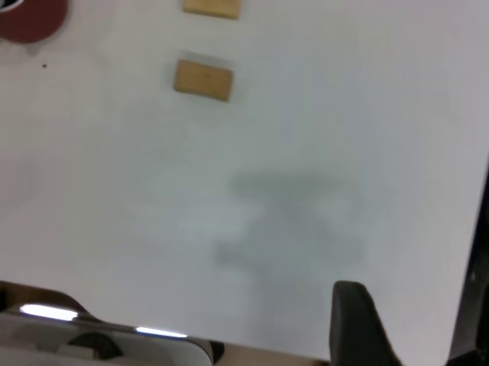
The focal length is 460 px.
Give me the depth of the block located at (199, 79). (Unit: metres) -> approx. 0.503 metres
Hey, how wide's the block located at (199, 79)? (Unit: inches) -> approx. 1.3 inches
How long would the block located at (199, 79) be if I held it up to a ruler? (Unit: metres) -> approx. 0.061 metres
